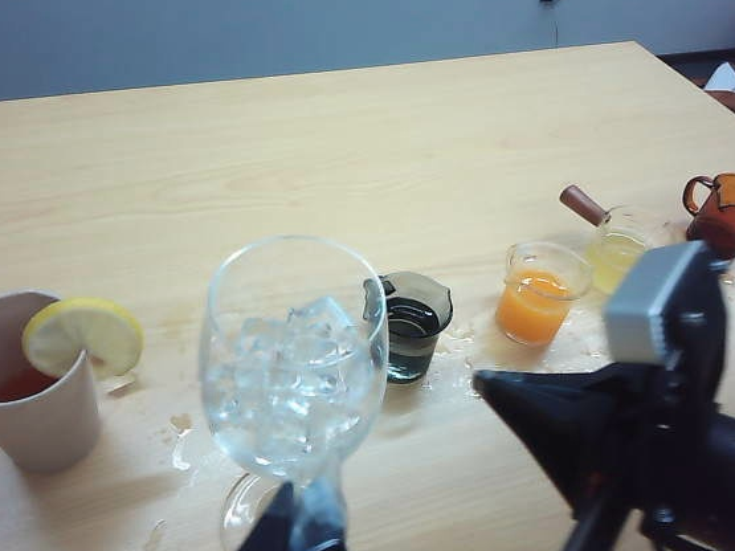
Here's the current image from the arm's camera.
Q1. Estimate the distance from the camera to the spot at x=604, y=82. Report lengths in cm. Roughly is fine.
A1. 80 cm

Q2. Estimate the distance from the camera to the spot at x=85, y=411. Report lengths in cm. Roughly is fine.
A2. 34 cm

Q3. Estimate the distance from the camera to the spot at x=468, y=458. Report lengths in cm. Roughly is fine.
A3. 40 cm

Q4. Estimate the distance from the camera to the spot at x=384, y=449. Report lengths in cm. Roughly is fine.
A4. 40 cm

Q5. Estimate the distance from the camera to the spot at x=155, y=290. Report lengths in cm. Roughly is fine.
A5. 47 cm

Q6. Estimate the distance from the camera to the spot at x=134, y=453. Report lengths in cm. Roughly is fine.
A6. 38 cm

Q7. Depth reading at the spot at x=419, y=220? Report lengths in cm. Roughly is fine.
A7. 57 cm

